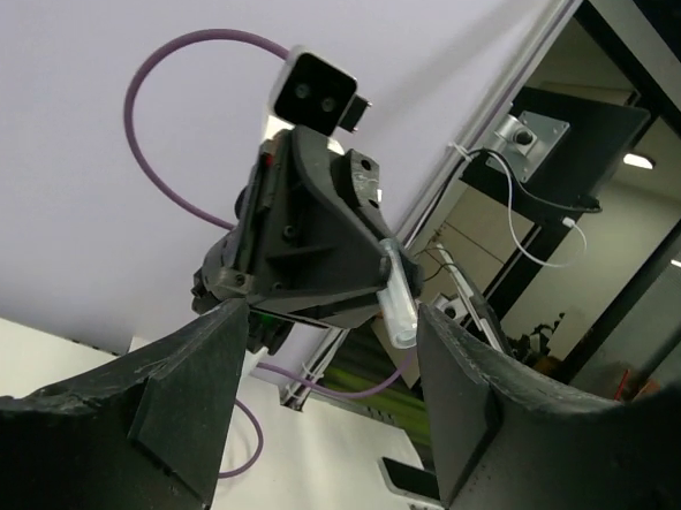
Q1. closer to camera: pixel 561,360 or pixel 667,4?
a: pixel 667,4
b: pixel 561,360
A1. a

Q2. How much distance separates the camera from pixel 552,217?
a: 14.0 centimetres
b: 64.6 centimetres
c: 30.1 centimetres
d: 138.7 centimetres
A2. b

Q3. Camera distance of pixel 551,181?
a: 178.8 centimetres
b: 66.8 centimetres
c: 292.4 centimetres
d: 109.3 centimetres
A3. b

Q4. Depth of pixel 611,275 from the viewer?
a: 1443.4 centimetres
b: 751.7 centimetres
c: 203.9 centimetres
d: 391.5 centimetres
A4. d

